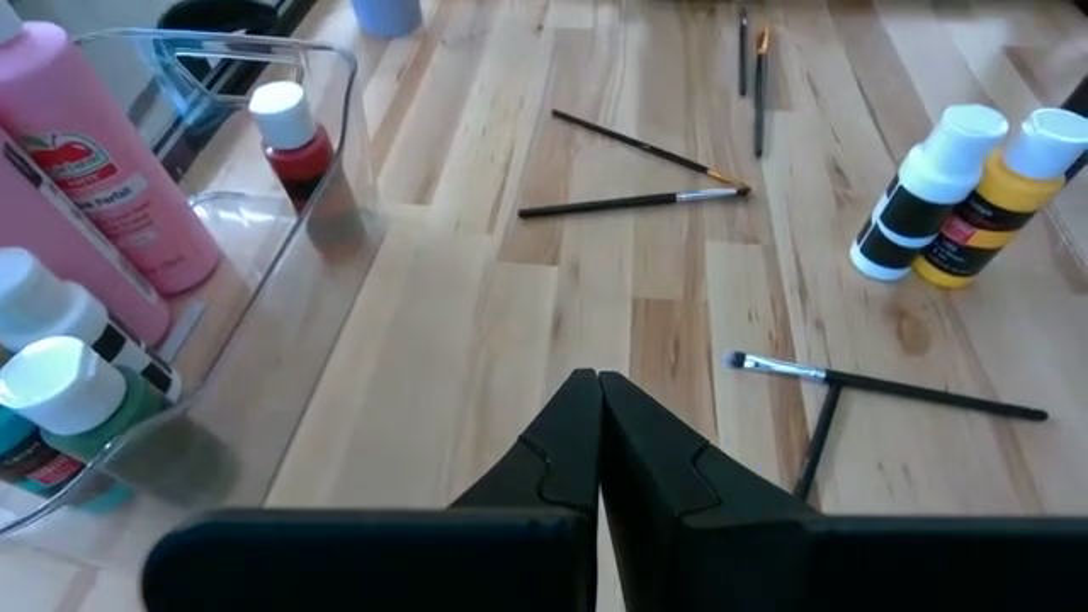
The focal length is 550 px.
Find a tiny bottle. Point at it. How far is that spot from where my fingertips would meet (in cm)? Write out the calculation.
Where the fingertips would meet: at (598, 407), depth: about 11.0 cm
Tiny bottle: at (939, 175), depth: about 26.6 cm
Forward = object depth - fingertip depth = 26.6 - 11.0 = 15.6 cm
Right of the fingertips: about 18.1 cm
Down from the fingertips: about -8.5 cm
Distance = sqrt(forward^2 + right^2 + down^2) = sqrt(15.6^2 + 18.1^2 + (-8.5)^2) = 25.4 cm
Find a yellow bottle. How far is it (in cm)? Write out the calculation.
Pixel: (1025, 169)
Opposite edges: (983, 178), (1028, 221)
Size in the image = sqrt((1028 - 983)^2 + (221 - 178)^2) = 62 px
Actual size: about 3.1 cm
Depth = focal length * actual size / size in the image = 550 * 3.1 / 62 = 27.5 cm
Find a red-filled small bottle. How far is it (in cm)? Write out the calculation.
Pixel: (300, 153)
Opposite edges: (268, 156), (321, 127)
Size in the image = sqrt((321 - 268)^2 + (156 - 127)^2) = 60 px
Actual size: about 3.1 cm
Depth = focal length * actual size / size in the image = 550 * 3.1 / 60 = 28.4 cm
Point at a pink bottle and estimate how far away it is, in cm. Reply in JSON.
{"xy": [62, 116], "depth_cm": 23.5}
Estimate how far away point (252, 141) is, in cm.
41.5
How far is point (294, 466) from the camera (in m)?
0.262
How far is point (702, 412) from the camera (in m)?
0.275
